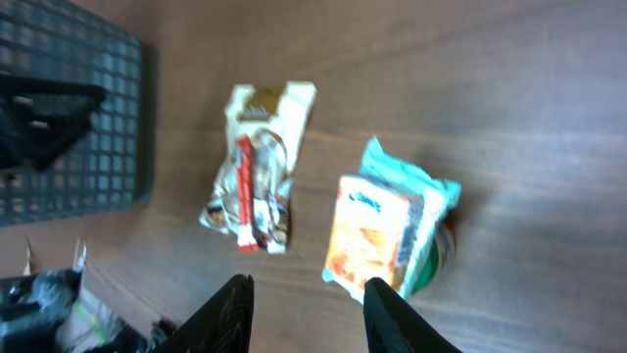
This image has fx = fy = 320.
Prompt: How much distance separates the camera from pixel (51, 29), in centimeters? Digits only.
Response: 48.6

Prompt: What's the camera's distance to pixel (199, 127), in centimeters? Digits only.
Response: 55.6

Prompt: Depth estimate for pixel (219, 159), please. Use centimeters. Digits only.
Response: 51.7

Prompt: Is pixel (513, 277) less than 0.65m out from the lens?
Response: yep

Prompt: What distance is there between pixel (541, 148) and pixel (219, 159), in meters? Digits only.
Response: 0.425

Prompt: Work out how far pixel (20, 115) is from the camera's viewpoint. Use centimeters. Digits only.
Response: 25.3

